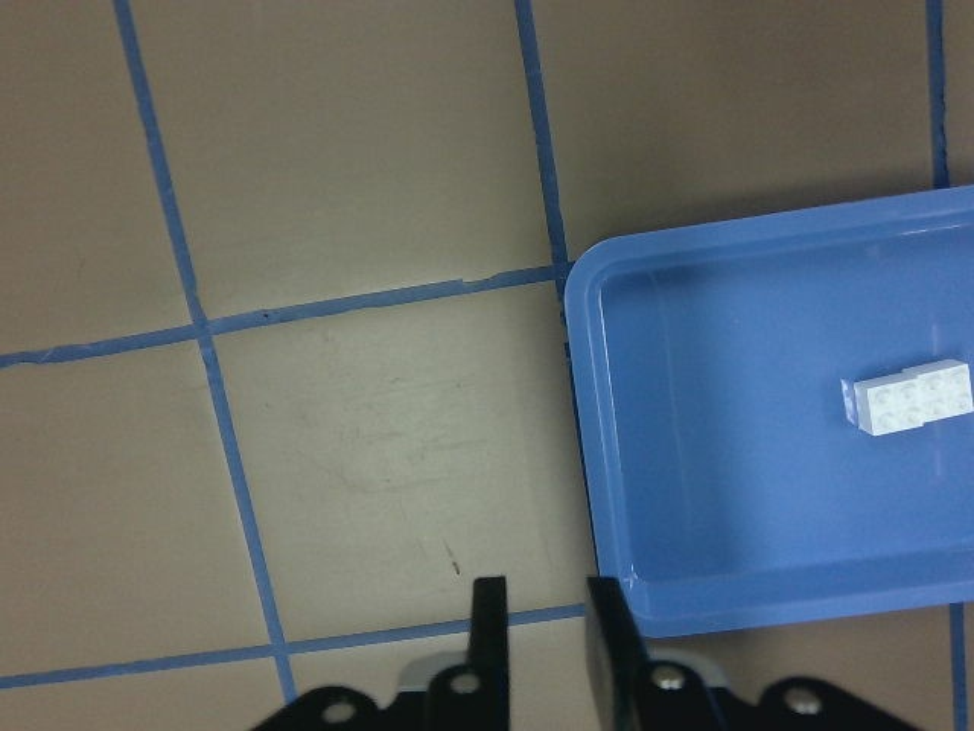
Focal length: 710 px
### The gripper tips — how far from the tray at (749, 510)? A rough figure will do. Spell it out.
thirty-six centimetres

